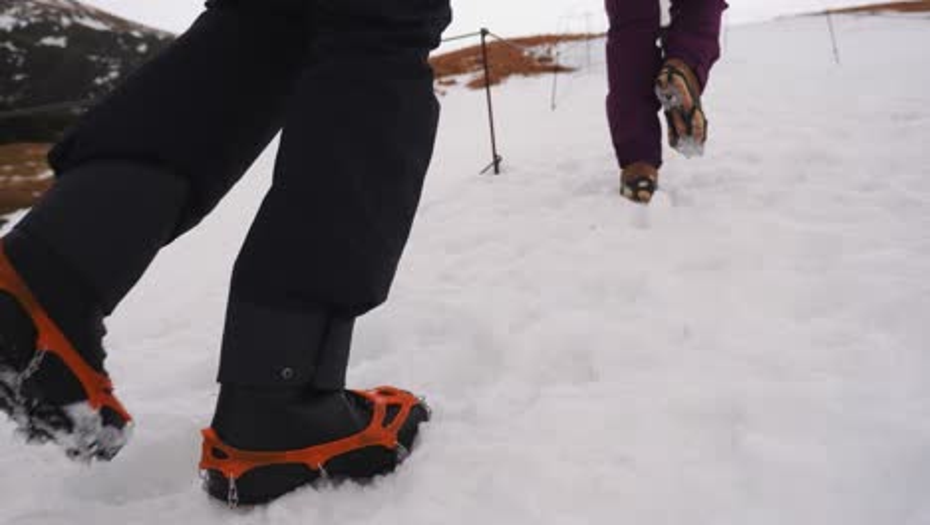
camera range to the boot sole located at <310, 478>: 0.95 m
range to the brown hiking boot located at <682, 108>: 1.69 m
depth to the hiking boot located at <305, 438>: 0.93 m
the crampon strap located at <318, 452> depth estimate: 0.95 m
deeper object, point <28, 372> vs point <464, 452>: Point <464, 452>
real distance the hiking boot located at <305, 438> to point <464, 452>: 0.20 m
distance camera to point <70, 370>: 0.78 m
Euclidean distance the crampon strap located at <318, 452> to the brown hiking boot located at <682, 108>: 1.15 m
